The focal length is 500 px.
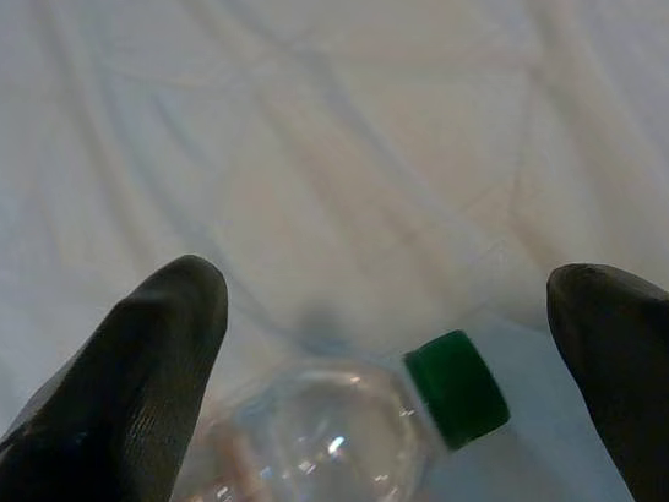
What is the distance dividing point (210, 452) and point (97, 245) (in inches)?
4.19

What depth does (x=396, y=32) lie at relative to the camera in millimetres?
209

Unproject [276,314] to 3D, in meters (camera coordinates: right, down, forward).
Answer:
(-0.022, 0.024, 0.189)

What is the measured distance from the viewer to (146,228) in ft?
0.715

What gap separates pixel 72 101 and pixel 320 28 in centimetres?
13.7

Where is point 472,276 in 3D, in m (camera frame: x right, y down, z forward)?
(0.048, 0.009, 0.170)

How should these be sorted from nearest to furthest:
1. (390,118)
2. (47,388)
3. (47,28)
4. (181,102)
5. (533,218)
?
(47,388), (533,218), (390,118), (181,102), (47,28)

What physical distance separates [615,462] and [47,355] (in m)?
0.214

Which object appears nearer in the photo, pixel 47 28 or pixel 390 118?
pixel 390 118

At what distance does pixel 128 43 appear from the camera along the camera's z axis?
0.259m

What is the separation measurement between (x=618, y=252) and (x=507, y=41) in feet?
0.306

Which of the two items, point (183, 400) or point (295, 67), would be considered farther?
point (295, 67)

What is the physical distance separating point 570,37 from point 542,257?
0.287ft

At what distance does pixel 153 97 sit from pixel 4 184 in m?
0.091

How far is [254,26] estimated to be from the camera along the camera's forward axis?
236mm

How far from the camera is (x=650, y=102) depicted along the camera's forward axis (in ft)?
0.542

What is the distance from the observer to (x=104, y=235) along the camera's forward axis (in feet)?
0.735

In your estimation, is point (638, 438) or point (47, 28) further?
point (47, 28)

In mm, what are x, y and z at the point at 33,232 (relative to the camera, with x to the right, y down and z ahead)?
(-143, -9, 238)

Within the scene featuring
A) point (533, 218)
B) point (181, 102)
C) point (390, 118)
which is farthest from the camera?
point (181, 102)

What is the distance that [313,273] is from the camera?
0.621ft

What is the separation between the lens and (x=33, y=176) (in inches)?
9.83

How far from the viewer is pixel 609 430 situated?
8.1 centimetres
